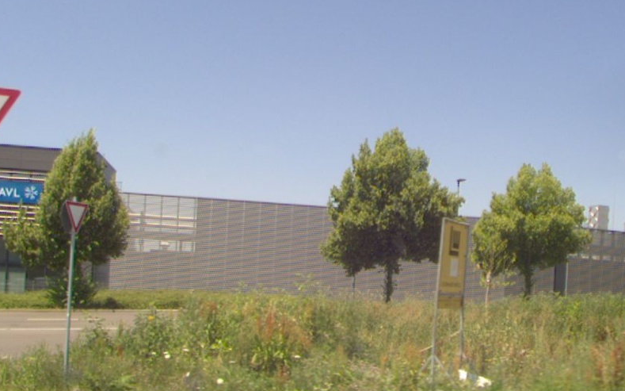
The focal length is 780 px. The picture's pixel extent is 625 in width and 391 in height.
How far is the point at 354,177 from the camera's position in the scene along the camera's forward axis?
46303 millimetres

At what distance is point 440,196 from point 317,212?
18.6 metres

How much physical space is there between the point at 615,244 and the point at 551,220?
952 inches

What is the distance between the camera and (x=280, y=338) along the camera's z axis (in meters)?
13.5

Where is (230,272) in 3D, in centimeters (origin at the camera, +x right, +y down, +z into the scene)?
(-634, 575, 6022)

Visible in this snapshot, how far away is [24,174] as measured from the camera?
5967cm

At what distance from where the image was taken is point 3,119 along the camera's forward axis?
332 inches

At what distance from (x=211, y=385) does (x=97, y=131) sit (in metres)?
29.7

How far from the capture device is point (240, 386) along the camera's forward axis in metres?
11.6

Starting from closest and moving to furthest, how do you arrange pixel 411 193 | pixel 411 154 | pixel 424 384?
pixel 424 384, pixel 411 193, pixel 411 154

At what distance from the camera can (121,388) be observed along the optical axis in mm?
12004

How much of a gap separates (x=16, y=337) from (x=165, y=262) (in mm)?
34124

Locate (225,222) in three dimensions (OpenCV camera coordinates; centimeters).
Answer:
(-672, 206, 6058)

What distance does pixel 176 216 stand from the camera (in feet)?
198

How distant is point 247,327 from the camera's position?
1429 cm

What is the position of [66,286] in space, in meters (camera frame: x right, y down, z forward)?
(-12.11, 4.34, 38.51)

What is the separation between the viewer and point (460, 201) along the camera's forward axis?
45.9m

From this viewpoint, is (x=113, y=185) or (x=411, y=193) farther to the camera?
(x=411, y=193)

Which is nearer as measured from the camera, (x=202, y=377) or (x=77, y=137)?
(x=202, y=377)

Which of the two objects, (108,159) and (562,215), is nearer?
(108,159)

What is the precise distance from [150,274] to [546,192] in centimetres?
2966

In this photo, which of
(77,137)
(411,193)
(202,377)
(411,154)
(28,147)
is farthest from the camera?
(28,147)

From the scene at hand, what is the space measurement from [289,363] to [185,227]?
1889 inches
